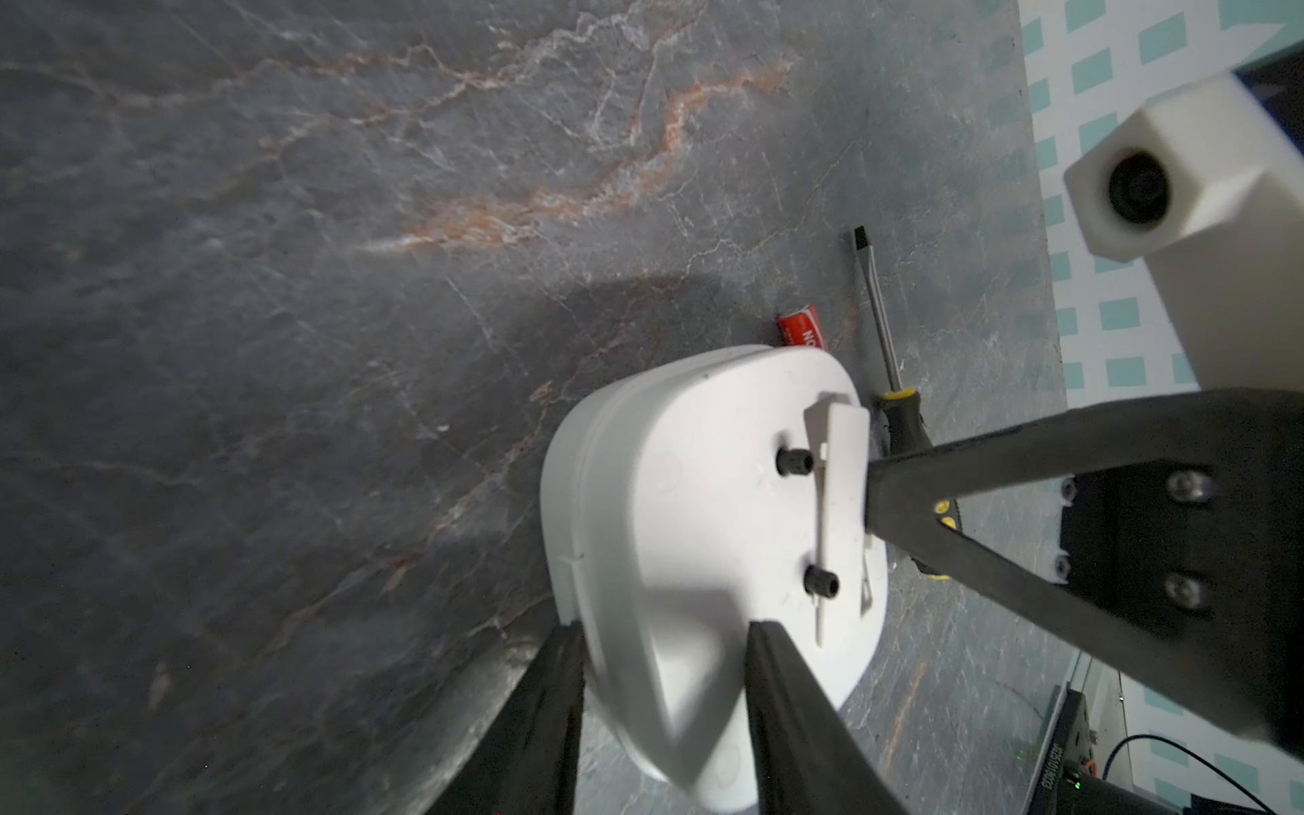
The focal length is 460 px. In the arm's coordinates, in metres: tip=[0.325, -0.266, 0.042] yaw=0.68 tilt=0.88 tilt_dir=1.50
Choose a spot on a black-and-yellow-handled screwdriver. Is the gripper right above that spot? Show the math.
Black-and-yellow-handled screwdriver: pixel (879, 316)
Spot straight below the gripper: (658, 653)
Error right in the image ≈ 0.149 m
Error up in the image ≈ 0.100 m
Image right, in the arm's axes = (cos(yaw), sin(yaw)) = (cos(0.68), sin(0.68)) = (0.778, 0.629)
Image up, in the arm's axes = (-sin(yaw), cos(yaw)) = (-0.629, 0.778)
Move = error right * image right + error up * image up = 0.149 * (0.778, 0.629) + 0.100 * (-0.629, 0.778) = (0.053, 0.172) m
Target = tip + move = (0.325, -0.266) + (0.053, 0.172) = (0.378, -0.094) m
Distance to move = sqrt(0.053^2 + 0.172^2) = 0.180 m
Lined up (within 0.02 m)? 0.180 >= 0.02, so no
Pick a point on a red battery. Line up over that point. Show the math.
Red battery: pixel (801, 329)
Spot straight below the gripper: (658, 653)
Error right in the image ≈ 0.082 m
Error up in the image ≈ 0.082 m
Image right, in the arm's axes = (cos(yaw), sin(yaw)) = (cos(0.68), sin(0.68)) = (0.778, 0.629)
Image up, in the arm's axes = (-sin(yaw), cos(yaw)) = (-0.629, 0.778)
Move = error right * image right + error up * image up = 0.082 * (0.778, 0.629) + 0.082 * (-0.629, 0.778) = (0.012, 0.115) m
Target = tip + move = (0.325, -0.266) + (0.012, 0.115) = (0.337, -0.151) m
Distance to move = sqrt(0.012^2 + 0.115^2) = 0.116 m
Lined up before moving (within 0.02 m)? 0.116 >= 0.02, so no
